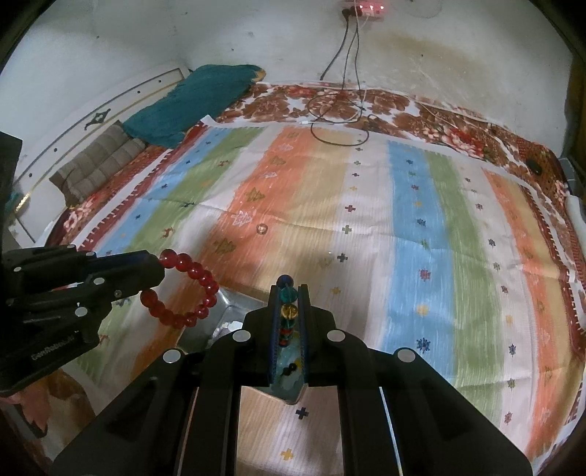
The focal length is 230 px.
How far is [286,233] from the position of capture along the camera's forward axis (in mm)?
379

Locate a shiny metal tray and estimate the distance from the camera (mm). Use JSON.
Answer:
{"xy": [227, 318], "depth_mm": 276}

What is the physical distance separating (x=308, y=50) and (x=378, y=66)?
302mm

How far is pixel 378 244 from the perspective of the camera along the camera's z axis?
34.4 centimetres

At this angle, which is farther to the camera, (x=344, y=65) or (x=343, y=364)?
(x=344, y=65)

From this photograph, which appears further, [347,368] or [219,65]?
[219,65]

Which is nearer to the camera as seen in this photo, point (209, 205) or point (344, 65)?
point (209, 205)

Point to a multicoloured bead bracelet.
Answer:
(288, 311)

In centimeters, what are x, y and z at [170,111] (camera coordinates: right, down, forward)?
(-46.3, -48.8, 66.3)

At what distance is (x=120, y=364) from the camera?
219 millimetres

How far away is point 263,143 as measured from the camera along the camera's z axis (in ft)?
1.91

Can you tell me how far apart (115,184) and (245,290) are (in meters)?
0.59

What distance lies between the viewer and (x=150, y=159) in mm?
611

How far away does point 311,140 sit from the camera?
0.57m

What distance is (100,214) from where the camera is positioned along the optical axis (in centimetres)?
44.1

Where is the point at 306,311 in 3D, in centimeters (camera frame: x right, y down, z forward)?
(0.6, 3.2, 9.7)

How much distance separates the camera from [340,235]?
366 mm

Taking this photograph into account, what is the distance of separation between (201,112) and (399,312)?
2.851 ft

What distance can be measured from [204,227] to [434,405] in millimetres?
409
